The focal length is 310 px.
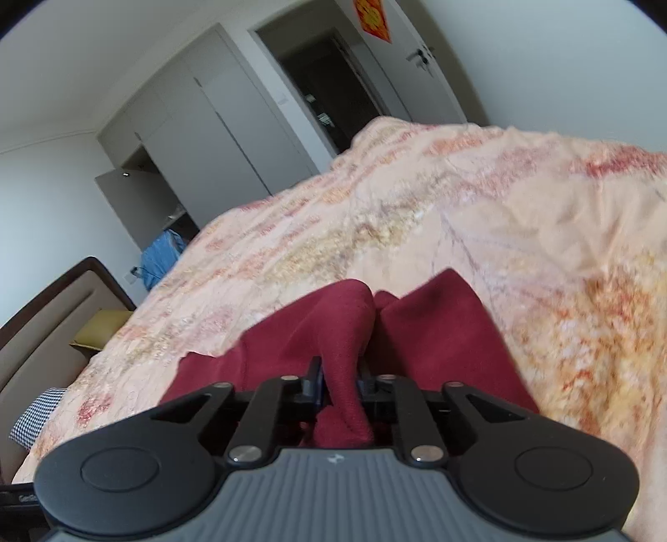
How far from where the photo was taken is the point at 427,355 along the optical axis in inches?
5.82

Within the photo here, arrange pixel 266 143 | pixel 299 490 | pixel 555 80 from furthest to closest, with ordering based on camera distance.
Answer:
pixel 266 143 > pixel 555 80 > pixel 299 490

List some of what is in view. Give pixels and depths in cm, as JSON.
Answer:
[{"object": "cloth", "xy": [442, 329], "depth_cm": 15.6}]

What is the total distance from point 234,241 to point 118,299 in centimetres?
138.0

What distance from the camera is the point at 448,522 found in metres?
0.040

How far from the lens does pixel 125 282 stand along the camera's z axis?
2.247 metres

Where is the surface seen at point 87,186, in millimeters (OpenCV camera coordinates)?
(-2357, -989, 2090)

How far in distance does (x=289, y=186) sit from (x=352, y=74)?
2.200 m

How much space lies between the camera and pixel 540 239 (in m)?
0.203

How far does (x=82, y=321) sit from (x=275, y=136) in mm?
2143

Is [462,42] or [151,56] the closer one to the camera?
[462,42]

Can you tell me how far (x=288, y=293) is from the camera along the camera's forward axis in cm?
40.4

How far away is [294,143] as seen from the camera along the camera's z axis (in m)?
2.499

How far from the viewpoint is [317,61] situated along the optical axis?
3343mm

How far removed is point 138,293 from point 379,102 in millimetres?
3573

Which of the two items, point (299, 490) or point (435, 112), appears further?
point (435, 112)

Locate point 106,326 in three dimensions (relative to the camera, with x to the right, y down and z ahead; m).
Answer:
(-1.385, 0.212, 1.478)

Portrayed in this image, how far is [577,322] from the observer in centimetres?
13.6
